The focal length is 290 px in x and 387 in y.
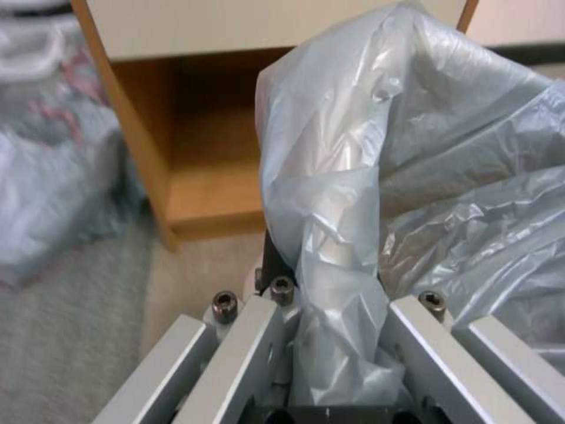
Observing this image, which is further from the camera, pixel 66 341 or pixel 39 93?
pixel 39 93

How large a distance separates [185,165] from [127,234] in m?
0.128

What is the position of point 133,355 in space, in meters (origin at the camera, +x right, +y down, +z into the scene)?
(-0.208, 0.151, 0.398)

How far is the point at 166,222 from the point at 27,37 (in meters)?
0.346

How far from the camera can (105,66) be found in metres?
0.287

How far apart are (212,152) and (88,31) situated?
0.803ft

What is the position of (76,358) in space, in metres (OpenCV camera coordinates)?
(-0.279, 0.149, 0.385)

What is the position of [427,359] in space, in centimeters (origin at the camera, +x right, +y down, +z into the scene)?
(3.7, 2.8, 7.3)

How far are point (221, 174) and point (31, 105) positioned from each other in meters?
0.260

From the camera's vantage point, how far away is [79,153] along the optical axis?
1.438ft

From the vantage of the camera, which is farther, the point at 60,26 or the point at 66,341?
the point at 60,26

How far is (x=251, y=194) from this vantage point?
47.9 centimetres

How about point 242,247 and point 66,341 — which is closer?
point 66,341

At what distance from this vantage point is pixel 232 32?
28.1 cm

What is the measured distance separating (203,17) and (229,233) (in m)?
0.284

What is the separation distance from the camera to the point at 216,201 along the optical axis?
18.09 inches

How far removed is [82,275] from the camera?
1.418 feet

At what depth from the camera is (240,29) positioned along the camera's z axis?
28.0 cm

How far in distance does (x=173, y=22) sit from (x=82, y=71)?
0.312 meters

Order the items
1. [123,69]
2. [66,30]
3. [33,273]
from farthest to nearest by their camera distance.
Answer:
1. [66,30]
2. [33,273]
3. [123,69]

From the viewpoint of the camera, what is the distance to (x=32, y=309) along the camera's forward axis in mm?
400

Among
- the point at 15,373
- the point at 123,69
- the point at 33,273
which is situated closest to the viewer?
the point at 123,69

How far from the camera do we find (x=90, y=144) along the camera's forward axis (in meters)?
0.452
